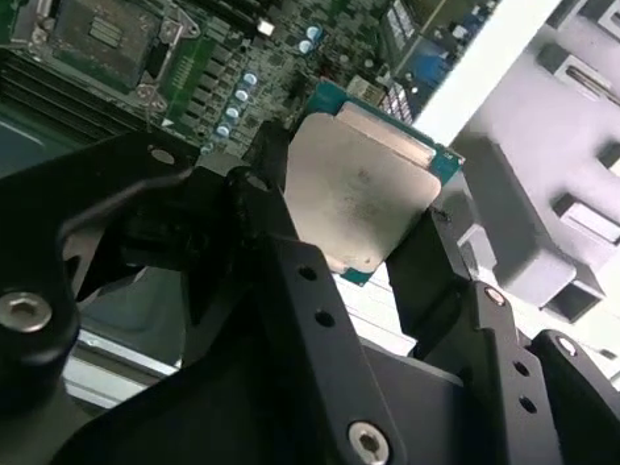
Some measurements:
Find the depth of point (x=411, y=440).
roughly 7.5 cm
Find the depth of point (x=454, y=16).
roughly 20.3 cm
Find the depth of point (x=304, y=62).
roughly 32.6 cm
